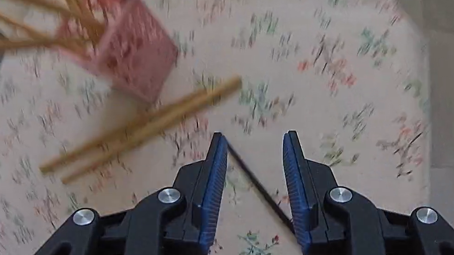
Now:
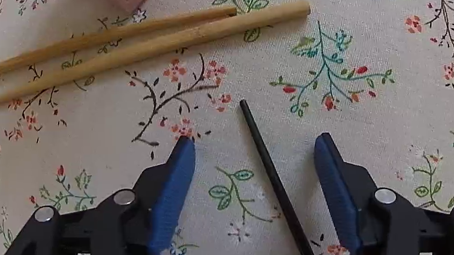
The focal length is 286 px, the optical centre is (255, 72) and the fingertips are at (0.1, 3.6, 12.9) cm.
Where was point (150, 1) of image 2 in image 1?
[161, 94]
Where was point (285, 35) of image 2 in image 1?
[233, 95]
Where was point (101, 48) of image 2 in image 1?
[142, 126]
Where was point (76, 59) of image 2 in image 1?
[128, 134]
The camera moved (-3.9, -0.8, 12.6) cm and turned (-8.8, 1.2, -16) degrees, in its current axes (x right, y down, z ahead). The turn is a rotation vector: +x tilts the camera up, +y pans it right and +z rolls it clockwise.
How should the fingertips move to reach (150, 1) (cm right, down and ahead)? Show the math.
Match in image 1: (161, 94)
Lens distortion: too large to triangulate
Depth by eye ≈ 14.4 cm
Right of the camera ≈ -5.7 cm
Down from the camera ≈ -3.9 cm
From the fingertips = (right, down, depth) - fingertips = (-5.7, -3.9, 14.4) - (0.1, 3.6, 12.9) = (-5.8, -7.5, 1.5) cm
Between the fingers? no
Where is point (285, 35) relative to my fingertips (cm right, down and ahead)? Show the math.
Match in image 1: (233, 95)
Lens distortion: small
Without the rotation = (233, 95) rotated by (8.8, -1.2, 16) degrees = (228, 44)
Shift in x = 228 - 285 = -57 px
Pixels from centre = 228 - 255 = -27 px
Depth = (focal length × move right - pixels from centre × move ahead) / shift = (286 × (-3.9) - (-27) × 12.6) / (-57) = (-1115.4 - (-340.2)) / (-57) = -775.2 / (-57) = 13.6 cm
Right of the camera = (x - centre x) × depth / focal length = (285 - 255) × 13.6 / 286 = 1.4 cm
Down from the camera = (y - centre y) × depth / focal length = (35 - 72) × 13.6 / 286 = -1.8 cm
From the fingertips = (right, down, depth) - fingertips = (1.4, -1.8, 13.6) - (0.1, 3.6, 12.9) = (1.3, -5.4, 0.7) cm
Between the fingers? no
